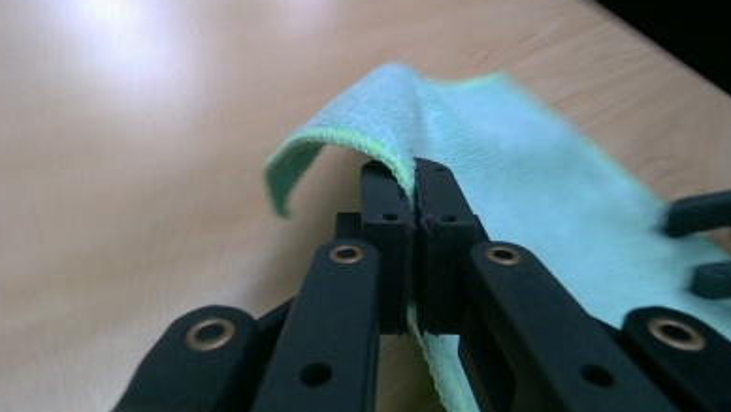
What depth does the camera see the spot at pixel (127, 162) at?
Depth: 17.7 cm.
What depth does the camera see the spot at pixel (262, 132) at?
Depth: 20.7 cm.
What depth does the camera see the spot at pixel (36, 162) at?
Depth: 16.6 cm.
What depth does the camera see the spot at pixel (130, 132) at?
Depth: 18.7 cm.
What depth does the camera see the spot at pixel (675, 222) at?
Depth: 23.0 cm.
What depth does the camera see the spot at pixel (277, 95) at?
Depth: 22.8 cm.
